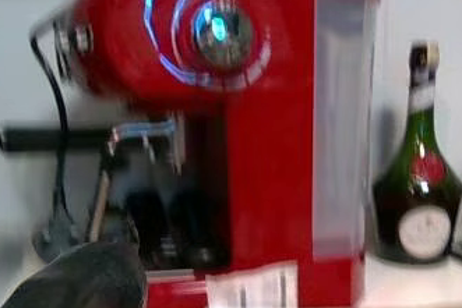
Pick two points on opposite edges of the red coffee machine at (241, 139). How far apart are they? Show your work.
True span ≈ 21.2 cm
Endpoints: (112, 132), (367, 146)
Apparent span = sqrt((367 - 112)^2 + (146 - 132)^2) = 255 px
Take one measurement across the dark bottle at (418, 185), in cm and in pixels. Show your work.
True span ≈ 23.6 cm
Endpoints: (418, 43), (418, 262)
Apparent span = 262 - 43 = 219 px
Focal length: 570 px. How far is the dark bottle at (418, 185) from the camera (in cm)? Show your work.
Depth = focal length * true span / apparent span = 570 * 23.6 / 219 = 61.4 cm
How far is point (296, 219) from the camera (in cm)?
46.1
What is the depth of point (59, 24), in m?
0.45
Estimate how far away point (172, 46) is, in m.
0.41
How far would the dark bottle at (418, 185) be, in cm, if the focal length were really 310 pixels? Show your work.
Depth = focal length * true span / apparent span = 310 * 23.6 / 219 = 33.4 cm
